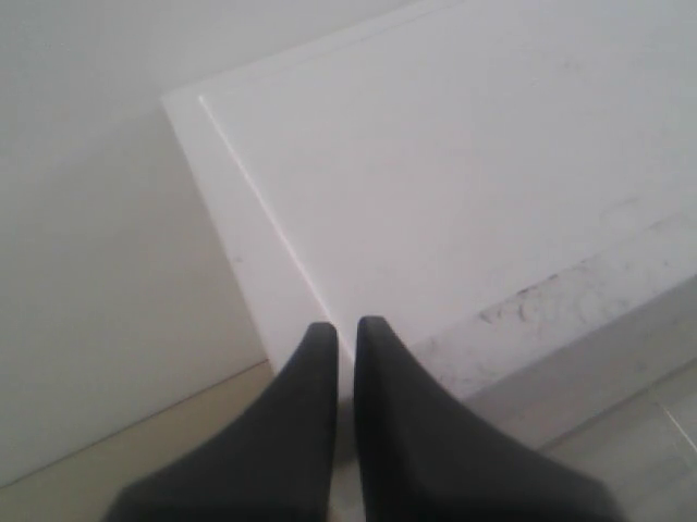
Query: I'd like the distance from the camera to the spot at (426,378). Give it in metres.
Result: 0.089
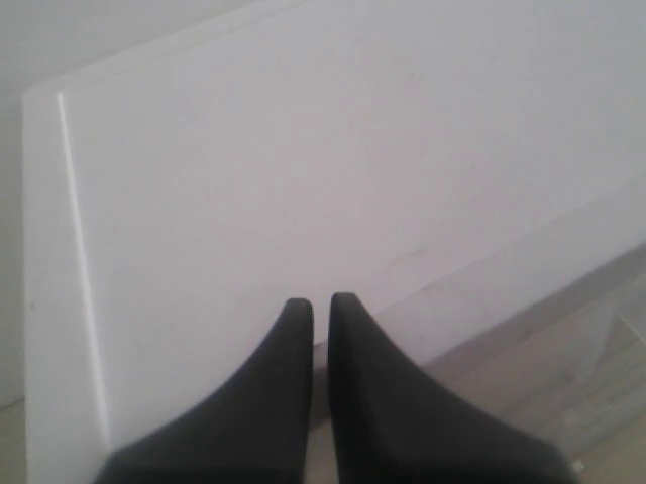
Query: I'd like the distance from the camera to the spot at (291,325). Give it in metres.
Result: 0.098
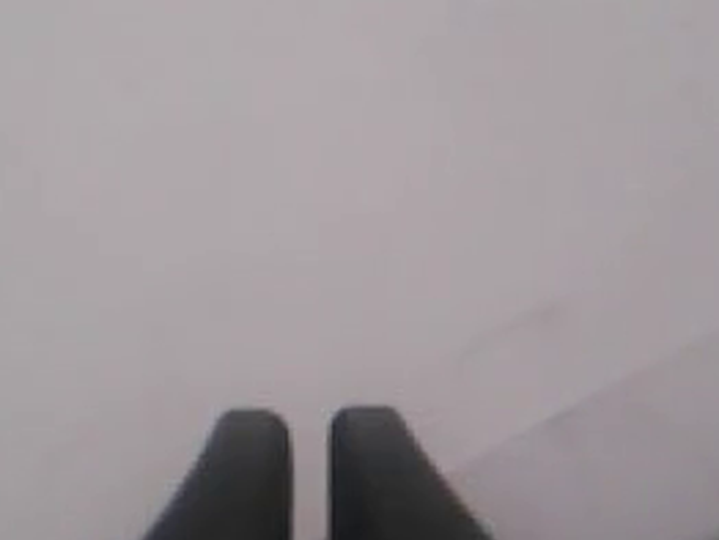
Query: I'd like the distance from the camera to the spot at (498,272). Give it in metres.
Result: 0.165
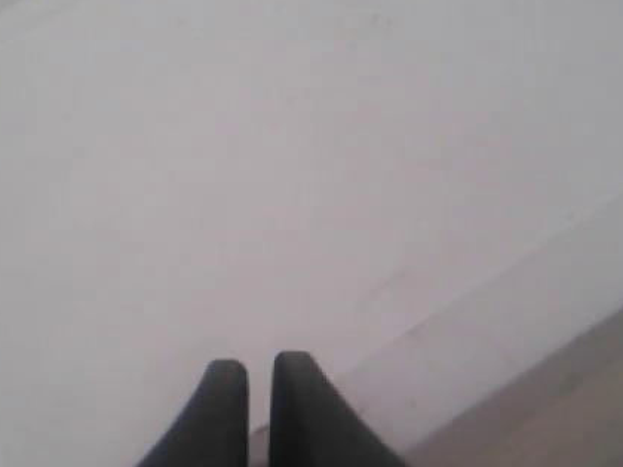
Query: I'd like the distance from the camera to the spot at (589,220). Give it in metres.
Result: 0.152
